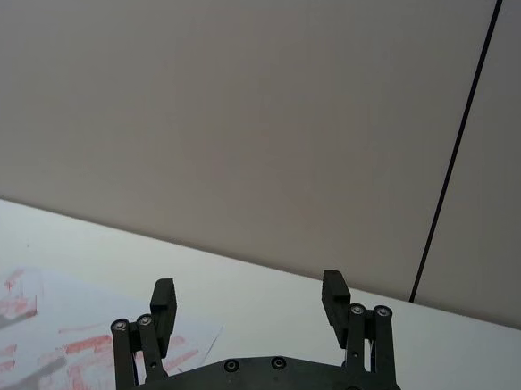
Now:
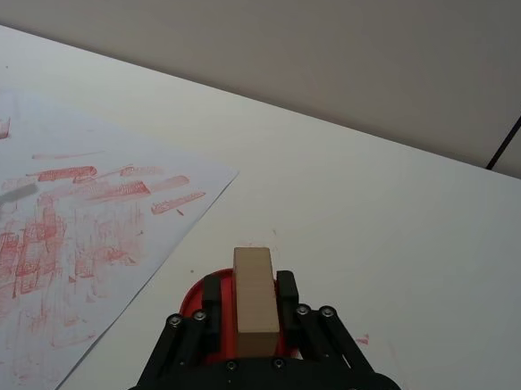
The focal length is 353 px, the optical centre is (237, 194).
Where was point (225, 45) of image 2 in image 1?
[204, 220]
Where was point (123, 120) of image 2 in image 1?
[128, 289]
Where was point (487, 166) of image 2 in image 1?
[409, 300]
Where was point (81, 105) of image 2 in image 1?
[93, 278]
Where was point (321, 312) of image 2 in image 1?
out of view
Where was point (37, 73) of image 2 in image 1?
[54, 250]
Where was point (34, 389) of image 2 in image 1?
out of view
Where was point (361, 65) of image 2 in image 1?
[304, 234]
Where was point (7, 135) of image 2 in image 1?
[36, 312]
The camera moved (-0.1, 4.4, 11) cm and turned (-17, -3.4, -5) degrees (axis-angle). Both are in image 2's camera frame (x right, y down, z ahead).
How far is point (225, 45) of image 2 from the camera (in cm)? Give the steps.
Same point in image 1: (204, 220)
Lens distortion: small
Without the rotation = (204, 220) rotated by (17, 3.4, 5) degrees = (227, 112)
Disparity in y = 112 - 45 = 67 px
Pixels from centre = 112 - 194 = -82 px
Depth = (focal length * move down - pixels from centre * move ahead) / disparity = (353 * 4.4 - (-82) * 11) / 67 = (1553.2 - (-902)) / 67 = 2455.2 / 67 = 36.6 cm
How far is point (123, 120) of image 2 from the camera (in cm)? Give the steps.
Same point in image 1: (128, 289)
Lens distortion: small
Without the rotation = (128, 289) rotated by (17, 3.4, 5) degrees = (151, 173)
Disparity in y = 173 - 120 = 53 px
Pixels from centre = 173 - 194 = -21 px
Depth = (focal length * move down - pixels from centre * move ahead) / disparity = (353 * 4.4 - (-21) * 11) / 53 = (1553.2 - (-231)) / 53 = 1784.2 / 53 = 33.7 cm
